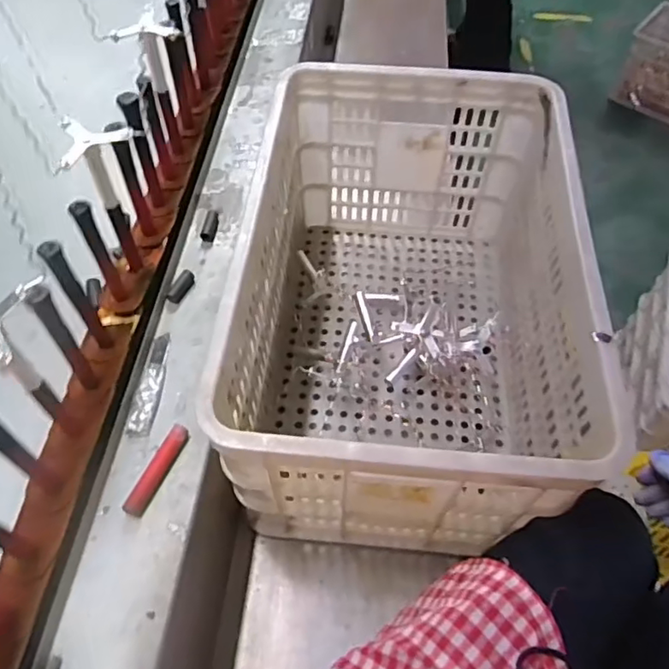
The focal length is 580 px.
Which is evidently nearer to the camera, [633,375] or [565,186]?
[565,186]

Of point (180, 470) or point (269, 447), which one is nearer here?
point (269, 447)

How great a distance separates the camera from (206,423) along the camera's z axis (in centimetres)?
46.6

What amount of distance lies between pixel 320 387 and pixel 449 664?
0.41m

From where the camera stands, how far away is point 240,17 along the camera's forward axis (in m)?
1.02

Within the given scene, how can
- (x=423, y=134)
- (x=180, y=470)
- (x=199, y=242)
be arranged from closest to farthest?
(x=180, y=470) → (x=199, y=242) → (x=423, y=134)

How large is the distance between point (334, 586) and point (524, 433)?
295mm

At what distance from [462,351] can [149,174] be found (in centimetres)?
45.0

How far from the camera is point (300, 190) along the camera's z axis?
2.992ft

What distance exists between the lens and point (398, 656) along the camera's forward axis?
486 millimetres

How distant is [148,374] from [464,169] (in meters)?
0.56

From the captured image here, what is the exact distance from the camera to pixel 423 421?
0.78 metres

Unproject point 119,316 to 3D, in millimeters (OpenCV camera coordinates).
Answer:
(-235, -20, 630)

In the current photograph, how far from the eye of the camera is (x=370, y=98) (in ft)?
2.53

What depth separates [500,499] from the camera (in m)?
0.53

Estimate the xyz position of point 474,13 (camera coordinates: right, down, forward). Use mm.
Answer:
(597, -1371, 2460)

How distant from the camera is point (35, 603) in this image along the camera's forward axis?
48.0 centimetres

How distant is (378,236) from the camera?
0.98 meters

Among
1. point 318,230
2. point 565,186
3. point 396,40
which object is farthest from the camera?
point 396,40

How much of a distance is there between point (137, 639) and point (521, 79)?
2.462 feet

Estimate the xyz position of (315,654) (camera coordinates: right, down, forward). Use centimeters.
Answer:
(-2.2, 35.7, 64.5)

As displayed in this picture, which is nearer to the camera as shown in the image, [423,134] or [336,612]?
[336,612]

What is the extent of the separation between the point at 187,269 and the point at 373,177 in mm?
347
